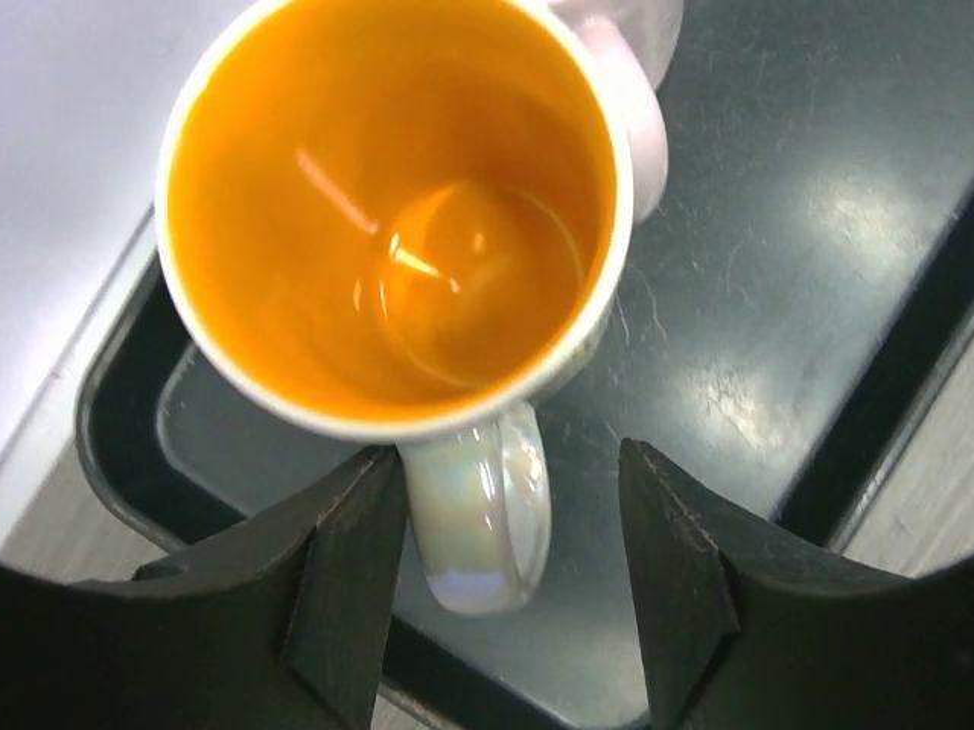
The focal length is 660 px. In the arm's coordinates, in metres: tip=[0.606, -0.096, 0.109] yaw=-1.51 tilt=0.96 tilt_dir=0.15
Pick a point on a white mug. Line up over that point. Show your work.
White mug: at (472, 449)
Spot straight below the gripper: (511, 448)
Error right in the image ≈ -0.007 m
Error up in the image ≈ 0.000 m
Image right, in the arm's axes = (cos(yaw), sin(yaw)) = (cos(-1.51), sin(-1.51)) = (0.061, -0.998)
Image up, in the arm's axes = (-sin(yaw), cos(yaw)) = (0.998, 0.061)
Move = error right * image right + error up * image up = -0.007 * (0.061, -0.998) + 0.000 * (0.998, 0.061) = (0.000, 0.007) m
New position = tip + move = (0.606, -0.096) + (0.000, 0.007) = (0.606, -0.089) m
Length of the move = sqrt(0.000^2 + 0.007^2) = 0.007 m
Lined up before moving (within 0.02 m)? 0.007 < 0.02, so yes
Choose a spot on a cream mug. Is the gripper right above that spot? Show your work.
Cream mug: at (413, 171)
Spot straight below the gripper: (511, 448)
Error right in the image ≈ -0.025 m
Error up in the image ≈ 0.067 m
Image right, in the arm's axes = (cos(yaw), sin(yaw)) = (cos(-1.51), sin(-1.51)) = (0.061, -0.998)
Image up, in the arm's axes = (-sin(yaw), cos(yaw)) = (0.998, 0.061)
Move = error right * image right + error up * image up = -0.025 * (0.061, -0.998) + 0.067 * (0.998, 0.061) = (0.065, 0.029) m
New position = tip + move = (0.606, -0.096) + (0.065, 0.029) = (0.671, -0.067) m
Length of the move = sqrt(0.065^2 + 0.029^2) = 0.071 m
Lined up (within 0.02 m)? 0.071 >= 0.02, so no
